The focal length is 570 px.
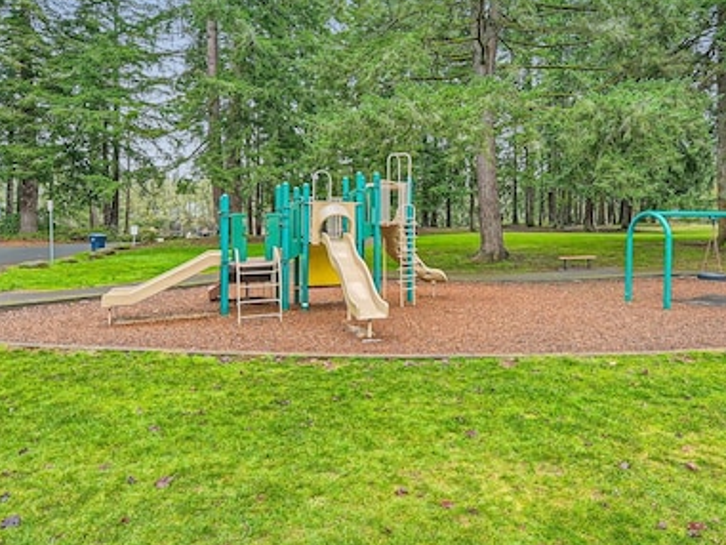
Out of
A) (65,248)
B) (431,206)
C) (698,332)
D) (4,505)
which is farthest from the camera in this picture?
(431,206)

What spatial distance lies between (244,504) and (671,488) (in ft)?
7.68

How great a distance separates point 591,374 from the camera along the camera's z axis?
5.08 meters

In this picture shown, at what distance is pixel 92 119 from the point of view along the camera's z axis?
2365 cm

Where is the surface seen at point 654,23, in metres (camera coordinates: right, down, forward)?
(6.82, -5.82, 12.14)

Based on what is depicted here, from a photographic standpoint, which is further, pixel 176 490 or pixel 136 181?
pixel 136 181

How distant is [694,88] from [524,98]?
20.7 ft

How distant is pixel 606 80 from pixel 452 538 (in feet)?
46.6

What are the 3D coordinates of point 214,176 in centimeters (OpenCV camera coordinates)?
(-524, -354, 2113)

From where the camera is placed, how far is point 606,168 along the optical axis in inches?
532

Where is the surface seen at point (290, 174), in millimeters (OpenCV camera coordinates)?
(-2456, -3513, 20298)

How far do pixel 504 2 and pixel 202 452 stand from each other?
1136 centimetres

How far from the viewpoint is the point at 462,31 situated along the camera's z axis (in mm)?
14172

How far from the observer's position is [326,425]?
4.22 meters

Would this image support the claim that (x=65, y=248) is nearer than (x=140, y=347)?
No

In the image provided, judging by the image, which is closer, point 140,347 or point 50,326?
point 140,347

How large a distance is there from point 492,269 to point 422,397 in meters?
9.23

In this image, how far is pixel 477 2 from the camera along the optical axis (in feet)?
40.5

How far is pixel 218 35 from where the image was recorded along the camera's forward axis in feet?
75.2

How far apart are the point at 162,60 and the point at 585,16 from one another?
2059 cm

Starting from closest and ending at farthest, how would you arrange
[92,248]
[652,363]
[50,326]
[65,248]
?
1. [652,363]
2. [50,326]
3. [92,248]
4. [65,248]

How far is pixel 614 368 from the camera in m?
5.24

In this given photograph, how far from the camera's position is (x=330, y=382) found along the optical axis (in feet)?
17.2
